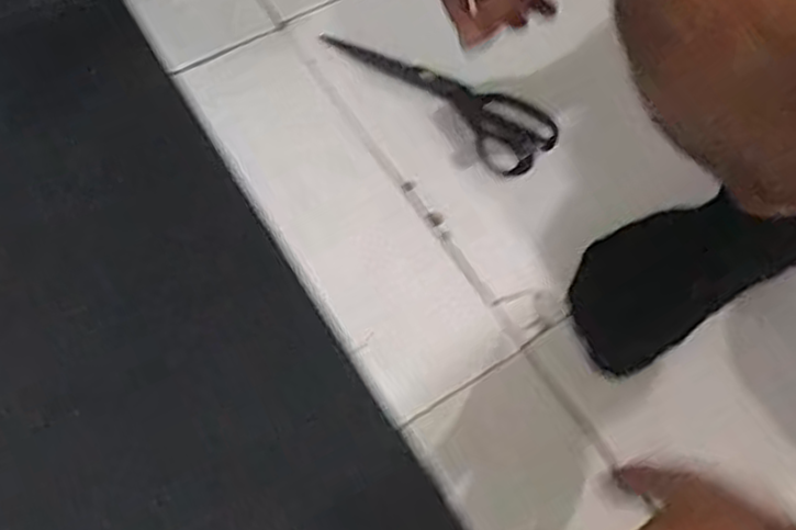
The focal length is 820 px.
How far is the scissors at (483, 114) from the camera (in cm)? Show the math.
Edges: (327, 35), (514, 177)
Real size across the line of sight ≈ 22.4 cm
Size in the image = √((514 - 327)² + (177 - 35)²) = 235 px
Distance from the camera = focal length · real size / size in the image = 820 · 22.4 / 235 = 78.2 cm
